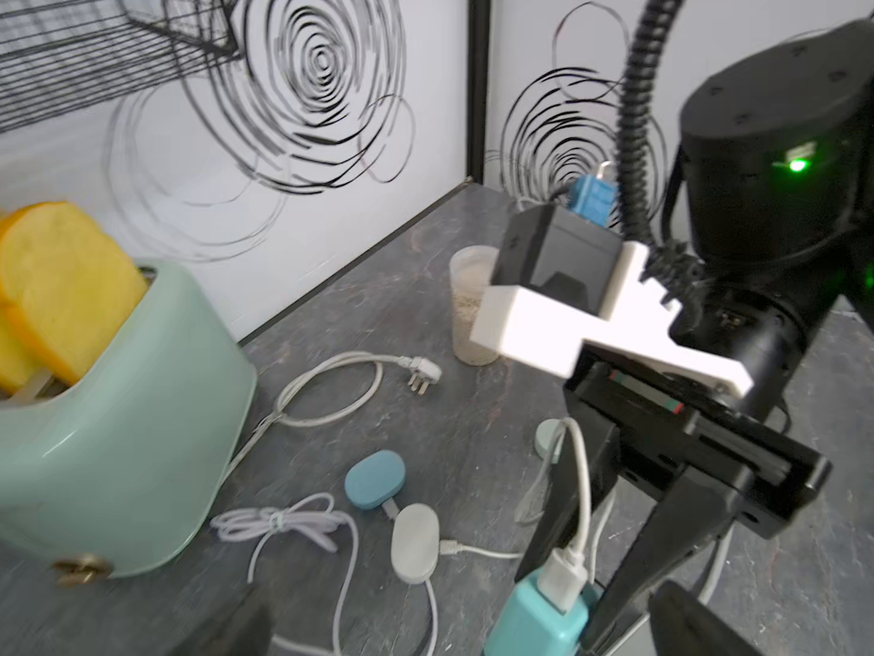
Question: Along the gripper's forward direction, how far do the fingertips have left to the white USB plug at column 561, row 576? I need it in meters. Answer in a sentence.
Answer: The fingertips would draw even with the white USB plug at column 561, row 576 after a forward move of 0.038 m.

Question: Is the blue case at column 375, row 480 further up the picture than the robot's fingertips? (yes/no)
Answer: Yes.

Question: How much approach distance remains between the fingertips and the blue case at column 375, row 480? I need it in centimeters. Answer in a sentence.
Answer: Along where the gripper points, the separation between its tips and the blue case at column 375, row 480 is 23.7 cm.

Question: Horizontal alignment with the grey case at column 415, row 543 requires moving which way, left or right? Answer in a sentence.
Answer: With the gripper as reference, the grey case at column 415, row 543 sits to the left.

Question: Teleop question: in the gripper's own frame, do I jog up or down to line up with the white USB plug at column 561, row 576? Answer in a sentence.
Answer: For pointing at the white USB plug at column 561, row 576, the required vertical shift in gripper coordinates is down.

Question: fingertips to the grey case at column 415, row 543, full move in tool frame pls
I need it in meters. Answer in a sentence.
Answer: The hand-frame displacement from the fingertips to the grey case at column 415, row 543 is 0.037 m left, 0.198 m down and 0.184 m forward.

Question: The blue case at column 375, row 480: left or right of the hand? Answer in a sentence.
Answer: Compared with the jaws, the blue case at column 375, row 480 is off to the left.

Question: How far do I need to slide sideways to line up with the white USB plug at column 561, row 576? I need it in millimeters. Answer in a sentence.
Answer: Taken left-right from the claw, the white USB plug at column 561, row 576 is located 38 mm right.

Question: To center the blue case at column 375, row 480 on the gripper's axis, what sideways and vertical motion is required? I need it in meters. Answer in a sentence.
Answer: Aligning the claw with the blue case at column 375, row 480 in the gripper frame takes 0.079 m left and 0.179 m down.

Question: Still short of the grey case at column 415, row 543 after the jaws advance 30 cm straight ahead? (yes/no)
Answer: no

